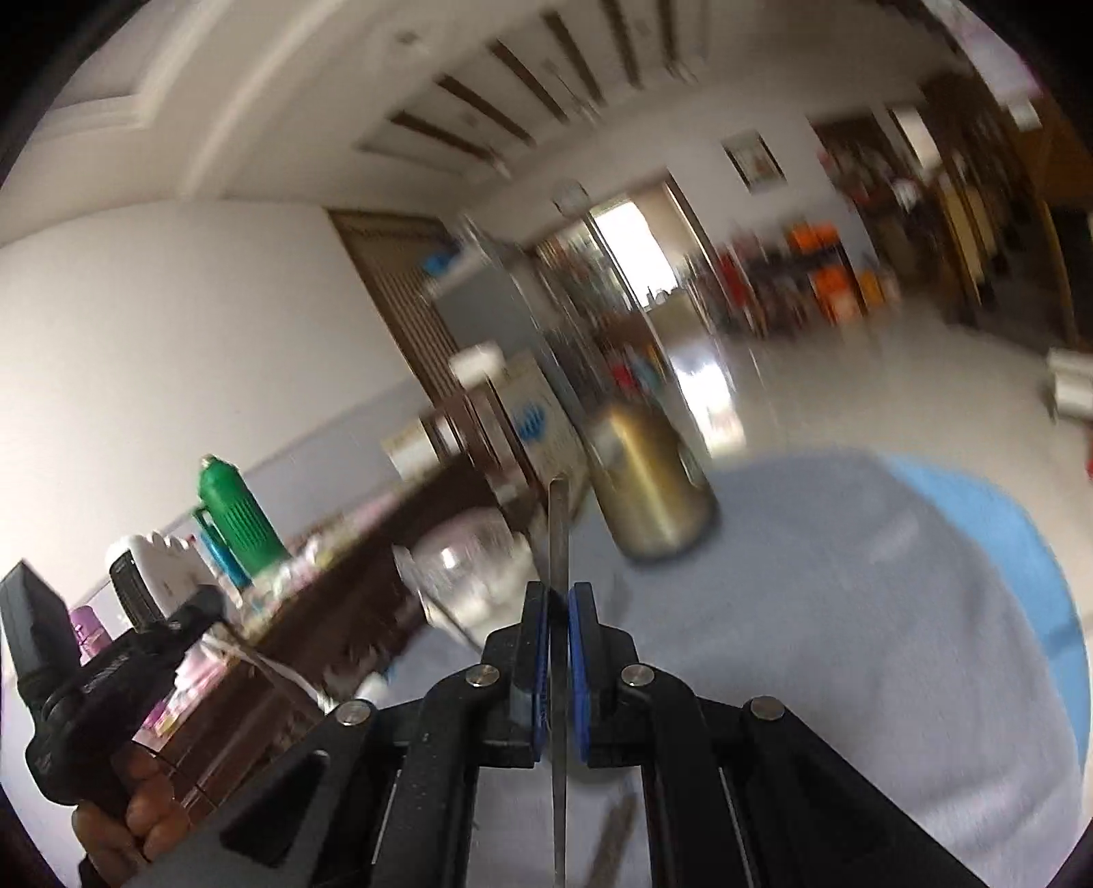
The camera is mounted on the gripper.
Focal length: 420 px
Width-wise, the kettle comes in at 0.137 m.
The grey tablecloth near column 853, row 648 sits 0.266 m from the camera.
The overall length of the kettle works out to 0.210 m.
